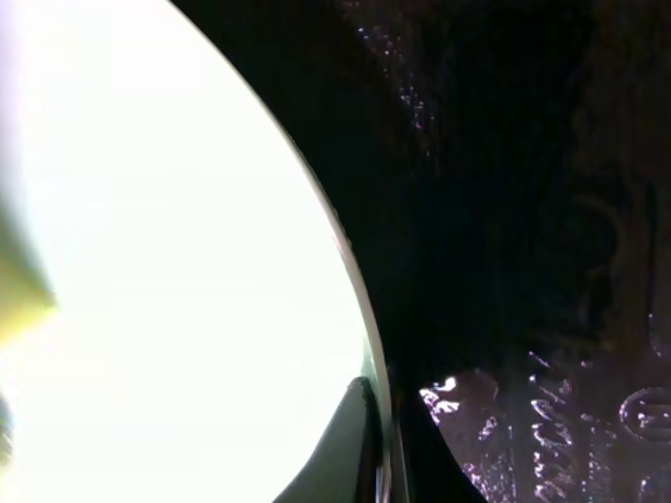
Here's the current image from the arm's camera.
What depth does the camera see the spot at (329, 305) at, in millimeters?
About 97mm.
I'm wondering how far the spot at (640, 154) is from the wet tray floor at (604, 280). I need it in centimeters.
approx 2.4cm
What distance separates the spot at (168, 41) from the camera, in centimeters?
Somewhere near 8.7cm.
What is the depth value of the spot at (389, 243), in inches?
Around 3.7in.
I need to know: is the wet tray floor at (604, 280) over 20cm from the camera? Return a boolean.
false
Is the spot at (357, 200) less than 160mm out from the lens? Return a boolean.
true
